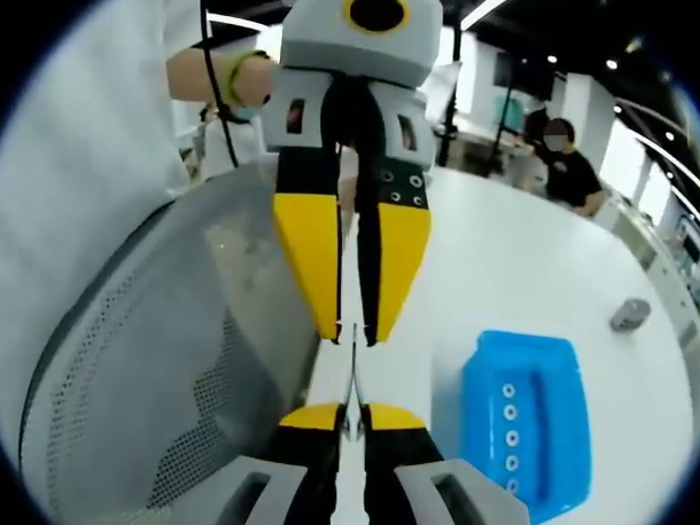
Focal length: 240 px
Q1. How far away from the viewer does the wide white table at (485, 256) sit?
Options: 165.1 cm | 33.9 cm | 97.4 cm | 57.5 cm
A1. 33.9 cm

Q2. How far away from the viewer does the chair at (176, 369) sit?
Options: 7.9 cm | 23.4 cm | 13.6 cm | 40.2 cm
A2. 13.6 cm

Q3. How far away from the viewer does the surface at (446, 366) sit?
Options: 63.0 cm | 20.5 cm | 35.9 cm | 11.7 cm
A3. 20.5 cm

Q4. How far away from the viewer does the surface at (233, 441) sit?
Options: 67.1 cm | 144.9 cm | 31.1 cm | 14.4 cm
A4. 14.4 cm

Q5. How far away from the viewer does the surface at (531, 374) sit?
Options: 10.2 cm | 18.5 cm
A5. 18.5 cm

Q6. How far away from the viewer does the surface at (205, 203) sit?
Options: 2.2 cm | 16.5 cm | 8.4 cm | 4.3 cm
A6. 16.5 cm

